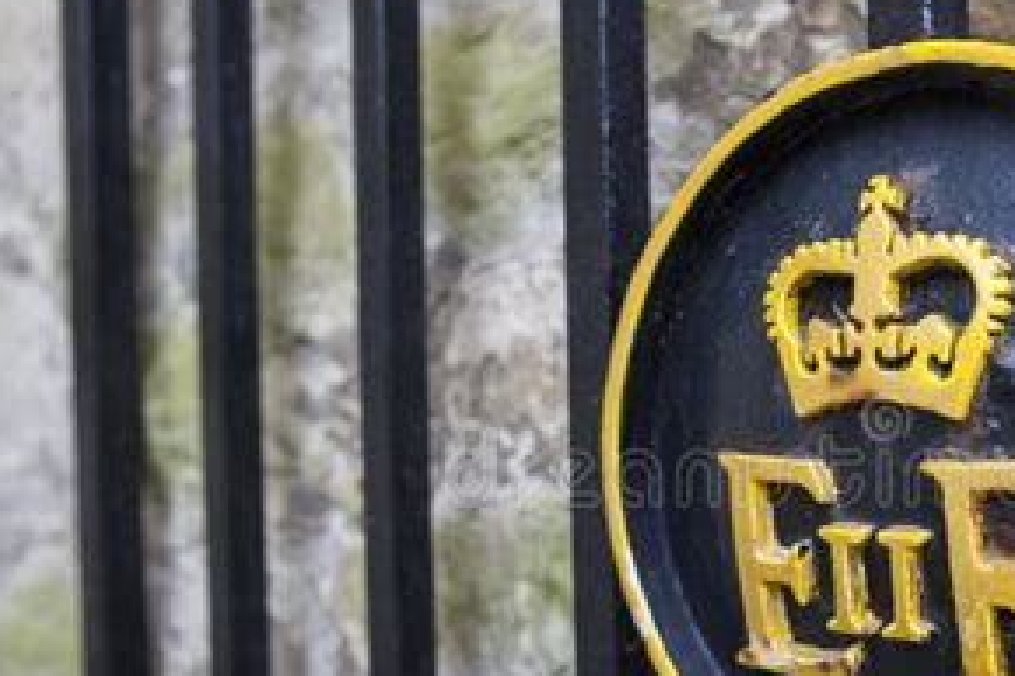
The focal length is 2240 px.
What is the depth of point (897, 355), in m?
0.82
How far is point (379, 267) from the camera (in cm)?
106.8
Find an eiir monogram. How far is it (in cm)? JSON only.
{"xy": [950, 394], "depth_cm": 81.7}
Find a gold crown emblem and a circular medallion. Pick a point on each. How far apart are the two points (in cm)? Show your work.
Gold crown emblem: at (880, 316), depth ≈ 82.6 cm
Circular medallion: at (967, 457), depth ≈ 82.0 cm
Offset in the image plane ≈ 6.1 cm
Depth offset = 82.6 − 82.0 = 0.6 cm
Total distance = √(offset in the image plane² + depth offset²) = √(6.1² + 0.6²) = 6.1 cm
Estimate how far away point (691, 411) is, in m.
0.90
